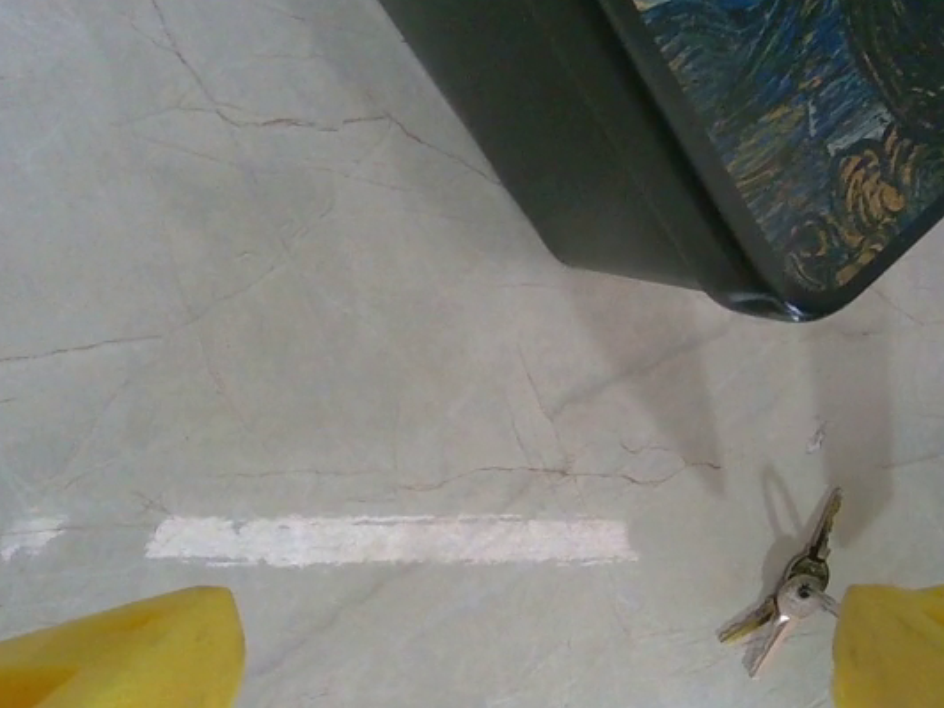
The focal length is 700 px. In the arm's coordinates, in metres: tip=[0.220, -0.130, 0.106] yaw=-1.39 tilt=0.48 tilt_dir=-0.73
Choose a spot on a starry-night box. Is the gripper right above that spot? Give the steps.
Starry-night box: pixel (827, 73)
Where the gripper would land: (397, 441)
Error right in the image ~ 0.047 m
Error up in the image ~ 0.074 m
Image right, in the arm's axes = (cos(yaw), sin(yaw)) = (cos(-1.39), sin(-1.39)) = (0.180, -0.984)
Image up, in the arm's axes = (-sin(yaw), cos(yaw)) = (0.984, 0.180)
Move = error right * image right + error up * image up = 0.047 * (0.180, -0.984) + 0.074 * (0.984, 0.180) = (0.081, -0.033) m
New position = tip + move = (0.220, -0.130) + (0.081, -0.033) = (0.301, -0.163) m
Distance to move = sqrt(0.081**2 + (-0.033)**2) = 0.087 m
Lined up (within 0.02 m)? 0.087 >= 0.02, so no
